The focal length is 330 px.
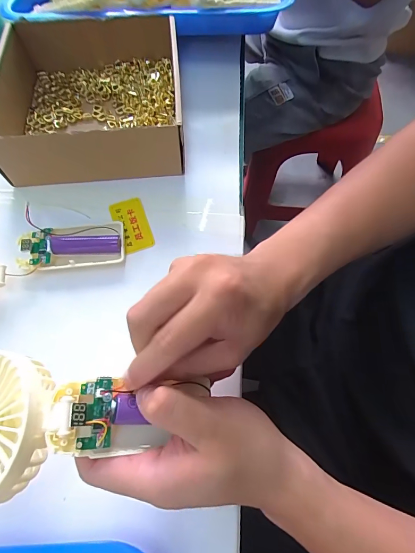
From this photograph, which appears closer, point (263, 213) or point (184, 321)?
point (184, 321)

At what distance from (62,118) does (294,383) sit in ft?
1.435

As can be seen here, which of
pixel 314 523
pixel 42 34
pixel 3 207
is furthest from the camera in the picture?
pixel 42 34

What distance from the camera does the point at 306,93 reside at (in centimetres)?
66.6

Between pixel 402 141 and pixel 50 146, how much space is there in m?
0.344

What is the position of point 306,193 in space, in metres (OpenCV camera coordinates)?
(0.387, -0.329, 1.297)

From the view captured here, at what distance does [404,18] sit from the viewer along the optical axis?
0.592 metres

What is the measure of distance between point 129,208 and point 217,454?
0.258 meters

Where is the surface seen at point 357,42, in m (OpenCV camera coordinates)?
(0.280, -0.440, 0.608)

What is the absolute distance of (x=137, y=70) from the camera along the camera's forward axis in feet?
1.404

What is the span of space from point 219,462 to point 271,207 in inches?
35.19

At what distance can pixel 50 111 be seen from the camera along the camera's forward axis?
1.347 feet

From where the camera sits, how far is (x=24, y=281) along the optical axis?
0.320 m

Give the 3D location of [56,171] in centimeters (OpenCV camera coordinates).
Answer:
(-16.6, -11.6, 35.2)

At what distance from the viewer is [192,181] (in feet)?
1.240

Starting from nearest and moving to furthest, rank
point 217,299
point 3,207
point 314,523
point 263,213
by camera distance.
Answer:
point 217,299 → point 314,523 → point 3,207 → point 263,213

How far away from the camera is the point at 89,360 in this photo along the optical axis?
1.018 feet

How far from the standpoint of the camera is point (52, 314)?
12.64 inches

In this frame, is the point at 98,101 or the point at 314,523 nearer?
the point at 314,523

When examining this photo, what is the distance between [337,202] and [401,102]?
1547mm

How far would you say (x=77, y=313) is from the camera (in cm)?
32.2

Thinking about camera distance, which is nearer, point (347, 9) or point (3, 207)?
point (3, 207)
